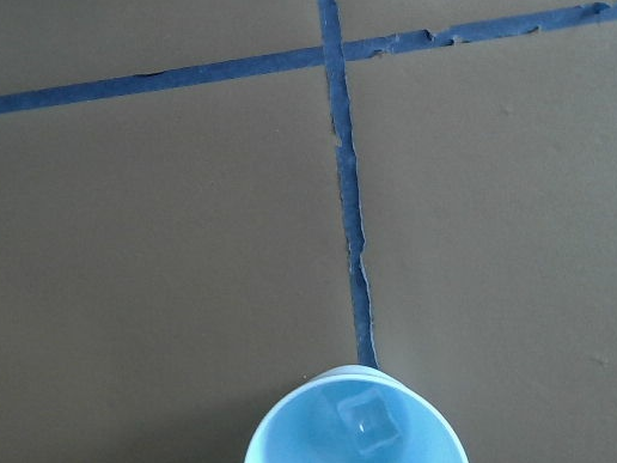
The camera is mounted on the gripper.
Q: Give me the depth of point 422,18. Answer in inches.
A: 10.9 in.
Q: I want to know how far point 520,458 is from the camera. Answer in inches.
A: 10.2 in.
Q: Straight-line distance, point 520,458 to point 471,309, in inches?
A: 2.9 in.
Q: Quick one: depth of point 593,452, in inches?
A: 10.1 in.
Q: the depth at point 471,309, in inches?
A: 10.5 in.
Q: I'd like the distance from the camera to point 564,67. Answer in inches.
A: 10.6 in.
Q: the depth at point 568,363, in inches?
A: 10.3 in.
